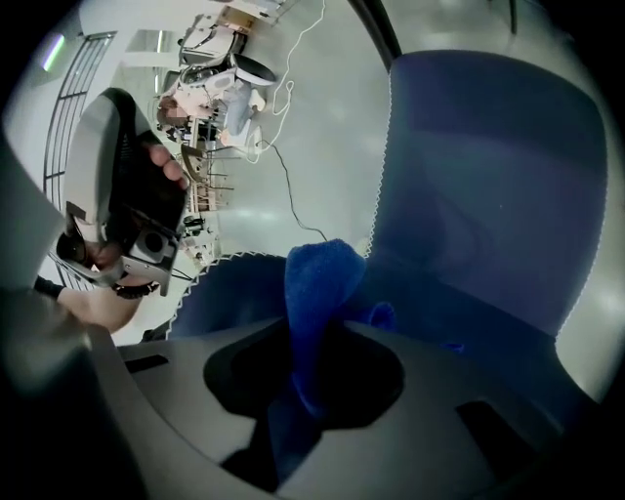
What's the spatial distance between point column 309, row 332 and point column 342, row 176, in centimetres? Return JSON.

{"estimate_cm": 79.2}

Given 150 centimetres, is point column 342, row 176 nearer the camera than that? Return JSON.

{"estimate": true}

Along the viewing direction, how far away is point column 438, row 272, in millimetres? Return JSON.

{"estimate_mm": 174}

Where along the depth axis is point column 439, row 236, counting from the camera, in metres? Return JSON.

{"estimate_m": 0.169}

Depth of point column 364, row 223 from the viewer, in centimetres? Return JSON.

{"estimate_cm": 70.6}

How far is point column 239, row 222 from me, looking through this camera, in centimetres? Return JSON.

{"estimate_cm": 178.7}

